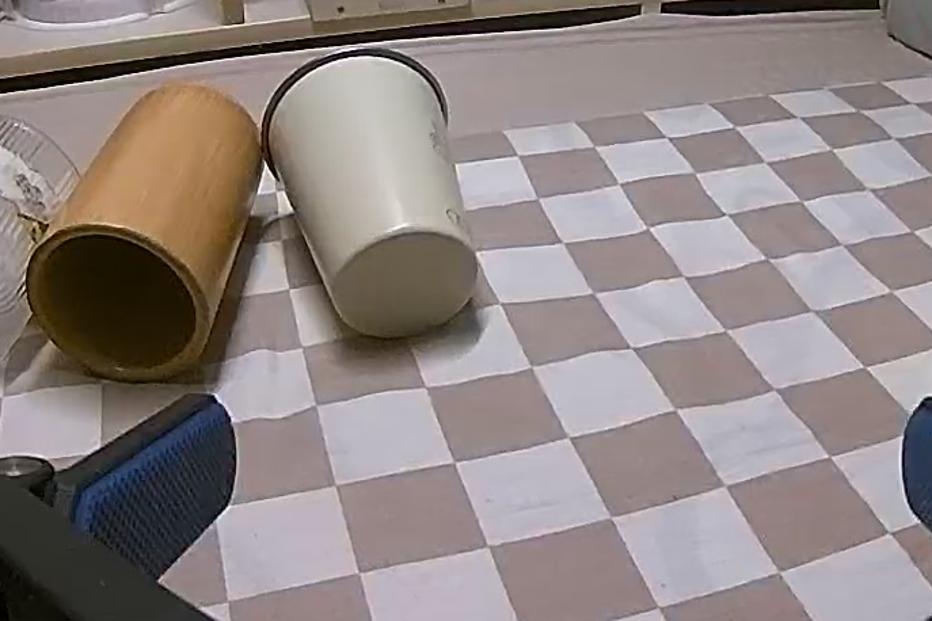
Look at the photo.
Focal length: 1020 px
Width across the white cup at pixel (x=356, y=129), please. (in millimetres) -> I'd say 66 mm.
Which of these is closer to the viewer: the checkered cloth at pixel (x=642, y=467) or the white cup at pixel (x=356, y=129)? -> The checkered cloth is nearer the lens.
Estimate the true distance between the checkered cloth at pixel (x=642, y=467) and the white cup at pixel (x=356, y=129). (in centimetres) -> Around 17.3 cm.
